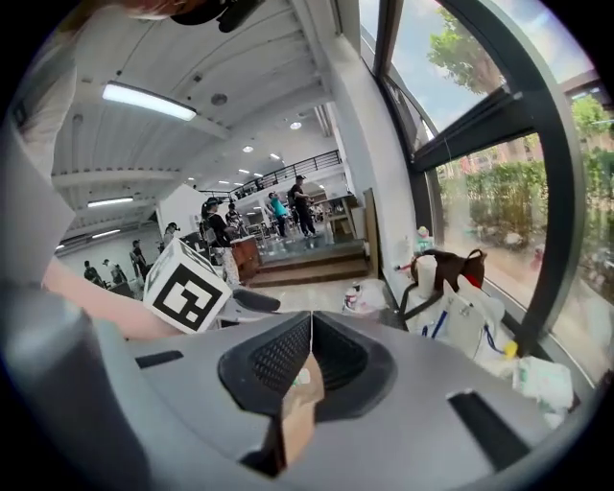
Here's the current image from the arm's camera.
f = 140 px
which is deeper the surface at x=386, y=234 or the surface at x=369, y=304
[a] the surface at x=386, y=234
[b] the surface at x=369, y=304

a

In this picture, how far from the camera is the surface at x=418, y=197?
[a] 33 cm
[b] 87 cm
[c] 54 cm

b

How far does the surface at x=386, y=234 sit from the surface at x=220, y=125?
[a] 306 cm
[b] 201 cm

a

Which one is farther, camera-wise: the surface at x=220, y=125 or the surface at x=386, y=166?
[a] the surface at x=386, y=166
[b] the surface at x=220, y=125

b

